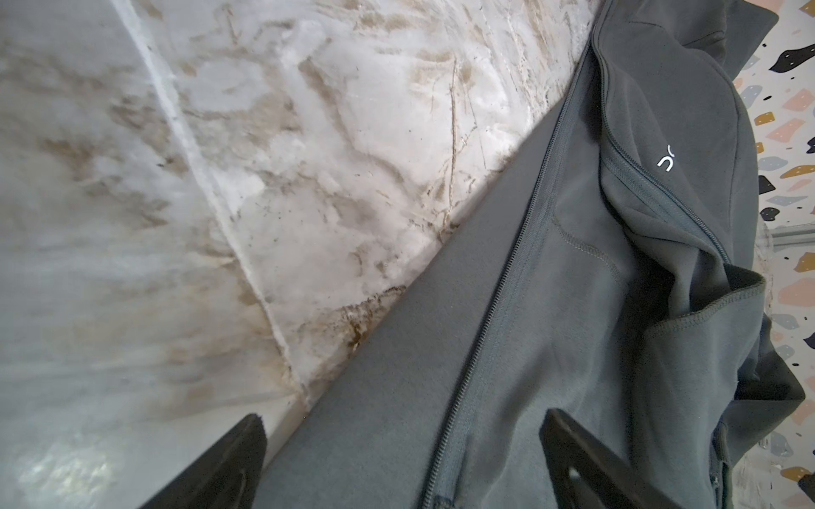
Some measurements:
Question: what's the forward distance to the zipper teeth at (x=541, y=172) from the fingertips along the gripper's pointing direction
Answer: 6.0 in

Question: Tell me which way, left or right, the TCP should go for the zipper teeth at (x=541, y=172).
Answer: right

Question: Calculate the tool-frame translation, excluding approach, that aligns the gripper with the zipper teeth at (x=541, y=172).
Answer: right by 4.1 in, then up by 2.1 in

